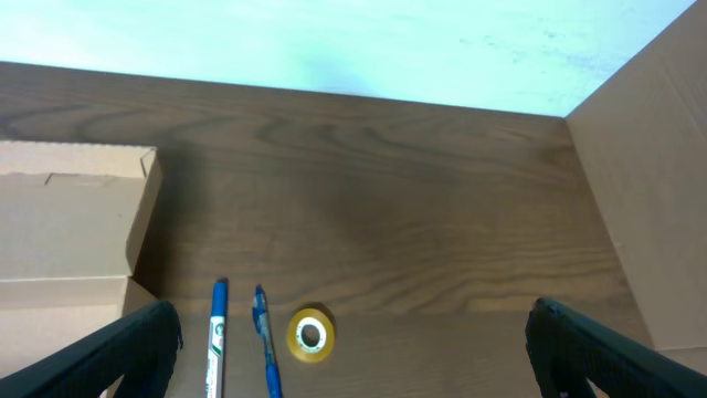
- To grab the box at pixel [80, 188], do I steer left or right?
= left
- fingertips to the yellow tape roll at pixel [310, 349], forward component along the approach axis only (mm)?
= 220
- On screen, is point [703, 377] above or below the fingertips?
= below
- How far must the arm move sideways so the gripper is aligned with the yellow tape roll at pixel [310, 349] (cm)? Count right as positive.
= -4.5
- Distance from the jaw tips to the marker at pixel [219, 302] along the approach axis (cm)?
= 24.8
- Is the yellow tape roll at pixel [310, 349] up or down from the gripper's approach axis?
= down
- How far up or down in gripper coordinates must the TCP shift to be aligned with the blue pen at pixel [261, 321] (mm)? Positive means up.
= -230
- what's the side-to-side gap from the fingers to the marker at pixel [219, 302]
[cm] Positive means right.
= -15.1
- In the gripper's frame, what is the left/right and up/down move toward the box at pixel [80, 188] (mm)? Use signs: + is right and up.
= [-290, -77]
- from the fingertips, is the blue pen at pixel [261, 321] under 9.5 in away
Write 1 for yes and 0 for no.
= 0
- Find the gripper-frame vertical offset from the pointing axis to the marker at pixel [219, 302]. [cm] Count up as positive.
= -20.7
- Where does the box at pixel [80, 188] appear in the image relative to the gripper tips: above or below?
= above
